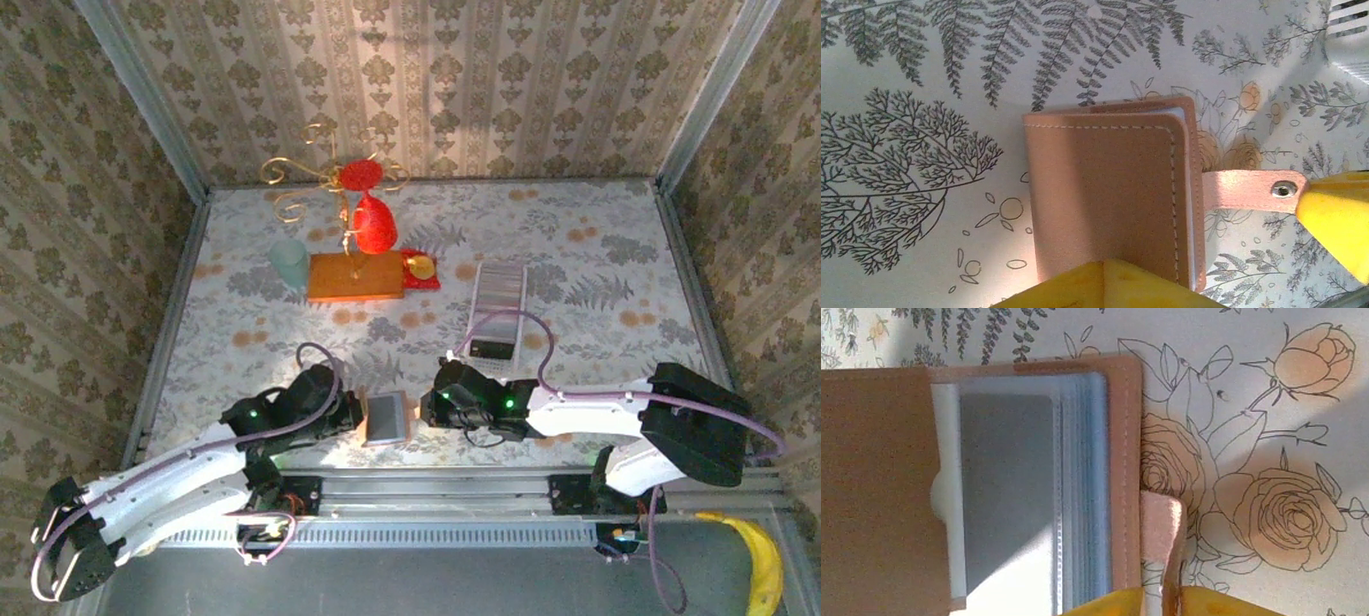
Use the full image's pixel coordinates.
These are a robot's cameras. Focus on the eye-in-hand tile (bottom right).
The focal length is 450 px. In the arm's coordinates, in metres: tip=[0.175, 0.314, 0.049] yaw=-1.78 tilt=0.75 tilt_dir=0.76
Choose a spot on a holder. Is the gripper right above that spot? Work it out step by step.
Holder: at (1120, 474)
Where the gripper would land: (1242, 565)
Gap right in the picture ~ -0.037 m
Gap up in the picture ~ 0.024 m
Picture right, in the arm's axes = (cos(yaw), sin(yaw)) = (cos(-1.78), sin(-1.78)) = (-0.208, -0.978)
Picture up, in the arm's axes = (-sin(yaw), cos(yaw)) = (0.978, -0.208)
Move = gap right * picture right + gap up * picture up = -0.037 * (-0.208, -0.978) + 0.024 * (0.978, -0.208) = (0.031, 0.031) m
Target = tip + move = (0.175, 0.314) + (0.031, 0.031) = (0.206, 0.345) m
Distance to move = sqrt(0.031**2 + 0.031**2) = 0.044 m
Lined up (within 0.02 m)? 0.044 >= 0.02, so no
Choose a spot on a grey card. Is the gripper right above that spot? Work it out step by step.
Grey card: at (1005, 485)
Where the gripper would land: (1242, 565)
Gap right in the picture ~ -0.078 m
Gap up in the picture ~ 0.018 m
Picture right, in the arm's axes = (cos(yaw), sin(yaw)) = (cos(-1.78), sin(-1.78)) = (-0.208, -0.978)
Picture up, in the arm's axes = (-sin(yaw), cos(yaw)) = (0.978, -0.208)
Move = gap right * picture right + gap up * picture up = -0.078 * (-0.208, -0.978) + 0.018 * (0.978, -0.208) = (0.034, 0.073) m
Target = tip + move = (0.175, 0.314) + (0.034, 0.073) = (0.209, 0.387) m
Distance to move = sqrt(0.034**2 + 0.073**2) = 0.081 m
Lined up (within 0.02 m)? 0.081 >= 0.02, so no
